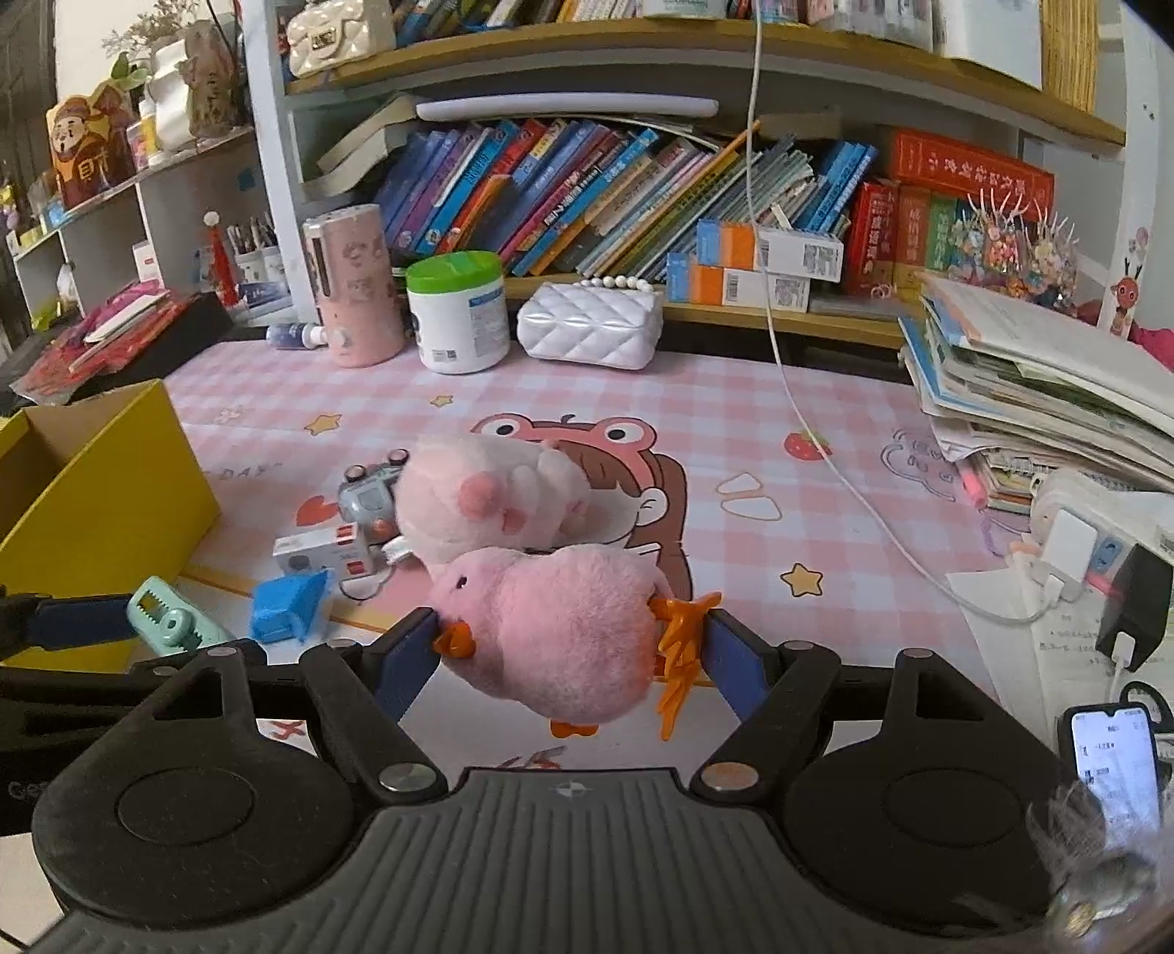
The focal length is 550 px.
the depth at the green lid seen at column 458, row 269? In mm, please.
456

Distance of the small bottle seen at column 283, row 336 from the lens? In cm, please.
58.8

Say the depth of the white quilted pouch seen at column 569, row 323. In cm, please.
46.2

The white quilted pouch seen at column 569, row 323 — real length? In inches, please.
5.0

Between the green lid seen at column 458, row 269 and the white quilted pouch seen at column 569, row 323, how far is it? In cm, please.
11.1

